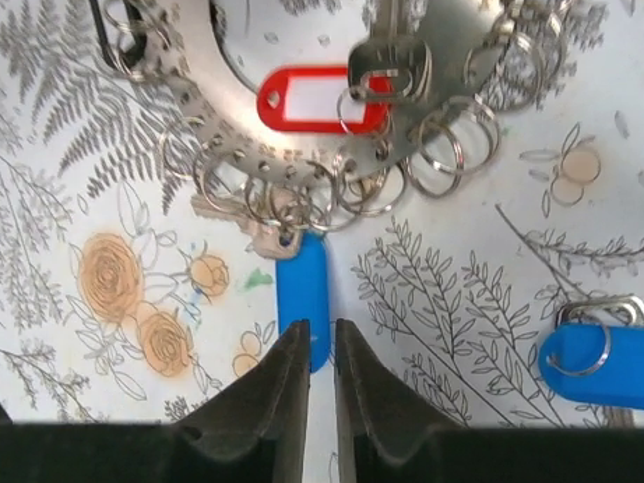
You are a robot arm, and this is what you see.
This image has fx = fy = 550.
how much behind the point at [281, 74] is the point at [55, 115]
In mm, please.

60 mm

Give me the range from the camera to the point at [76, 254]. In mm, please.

253 mm

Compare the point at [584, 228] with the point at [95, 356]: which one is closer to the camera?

The point at [584, 228]

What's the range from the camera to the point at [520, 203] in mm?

158 mm

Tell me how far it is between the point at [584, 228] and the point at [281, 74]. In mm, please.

110 mm

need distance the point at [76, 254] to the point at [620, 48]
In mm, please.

228 mm

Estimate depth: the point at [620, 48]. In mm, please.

144 mm

